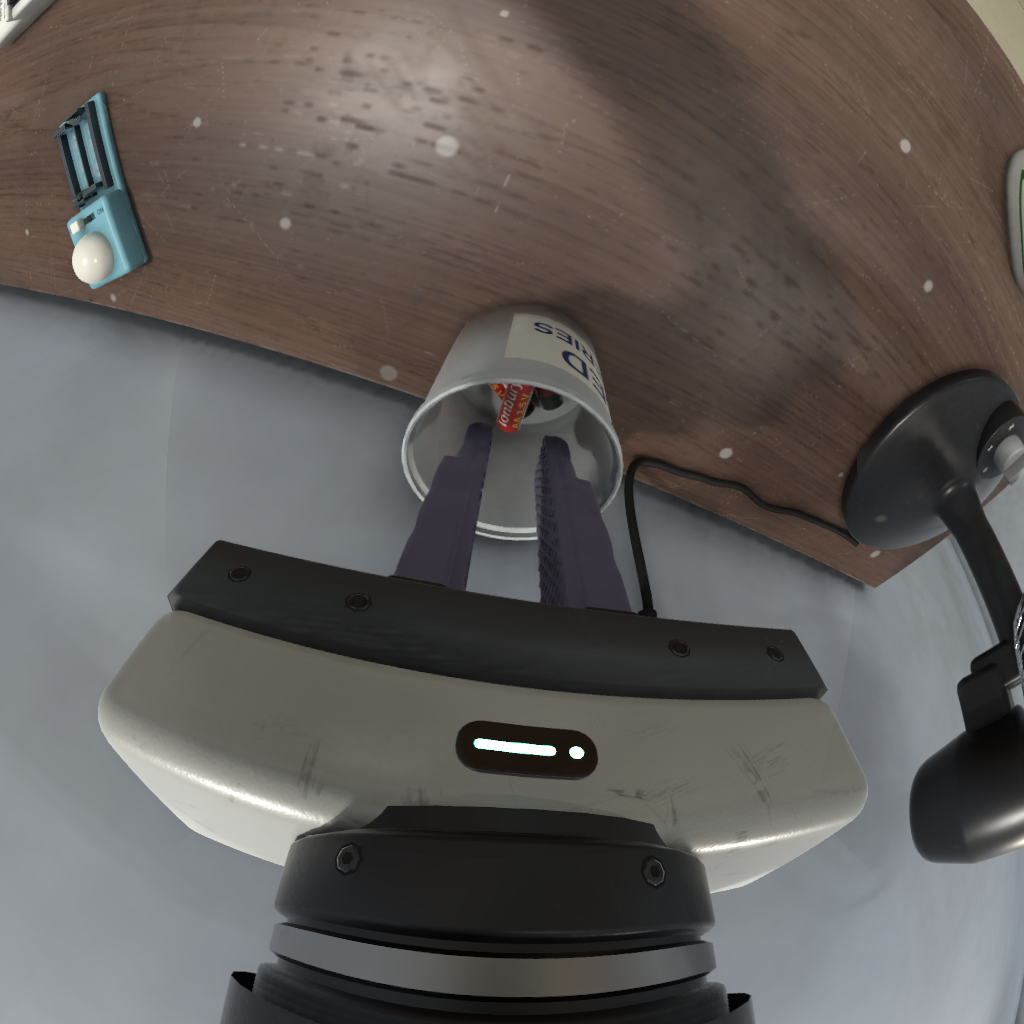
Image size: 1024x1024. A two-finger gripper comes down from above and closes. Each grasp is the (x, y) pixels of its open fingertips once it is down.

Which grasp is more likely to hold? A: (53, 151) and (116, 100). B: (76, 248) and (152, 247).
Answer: B

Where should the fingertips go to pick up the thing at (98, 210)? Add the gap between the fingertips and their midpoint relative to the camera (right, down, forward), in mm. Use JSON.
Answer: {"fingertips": [[72, 208], [126, 170]], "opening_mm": 69, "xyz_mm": [-264, -204, 134]}

